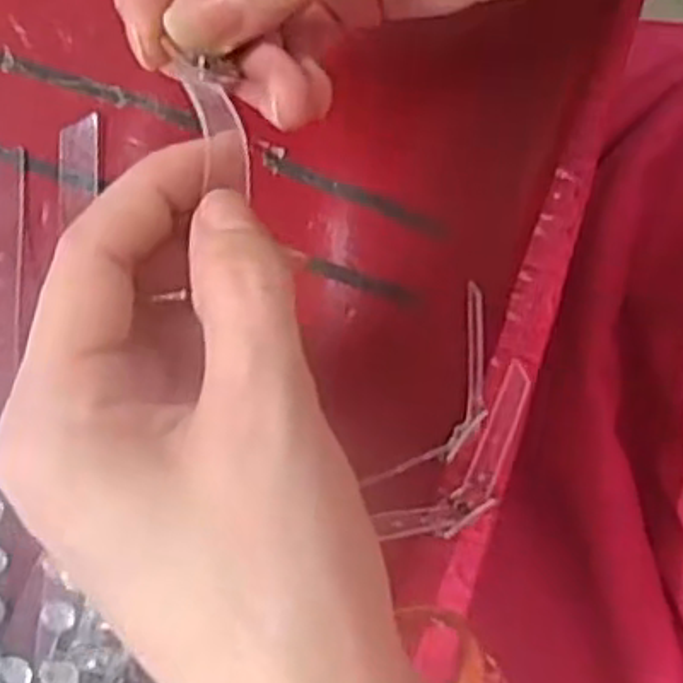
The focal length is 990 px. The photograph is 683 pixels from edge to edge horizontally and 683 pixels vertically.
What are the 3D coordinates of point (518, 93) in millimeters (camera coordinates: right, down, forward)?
(50, -71, 279)

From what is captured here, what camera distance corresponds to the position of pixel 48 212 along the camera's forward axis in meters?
0.26

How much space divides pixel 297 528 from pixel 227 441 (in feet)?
0.06

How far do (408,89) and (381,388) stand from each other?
0.08 m

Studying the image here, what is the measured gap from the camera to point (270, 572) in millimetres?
155

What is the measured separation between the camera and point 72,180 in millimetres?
266

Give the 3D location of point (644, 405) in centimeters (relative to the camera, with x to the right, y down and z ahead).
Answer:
(12.3, 2.5, 41.9)

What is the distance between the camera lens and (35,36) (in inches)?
10.63

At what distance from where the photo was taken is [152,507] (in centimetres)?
15.7

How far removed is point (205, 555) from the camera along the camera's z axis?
0.15 metres

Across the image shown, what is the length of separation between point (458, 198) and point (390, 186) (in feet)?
0.06

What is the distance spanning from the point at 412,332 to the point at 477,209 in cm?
3.9

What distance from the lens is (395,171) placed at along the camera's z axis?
27.3 cm

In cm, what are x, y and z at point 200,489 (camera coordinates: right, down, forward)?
(-2.2, 2.3, 15.6)

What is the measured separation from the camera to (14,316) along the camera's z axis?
25.7 centimetres

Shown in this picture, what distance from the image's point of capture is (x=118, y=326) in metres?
0.17

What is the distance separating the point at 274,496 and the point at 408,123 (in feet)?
0.48
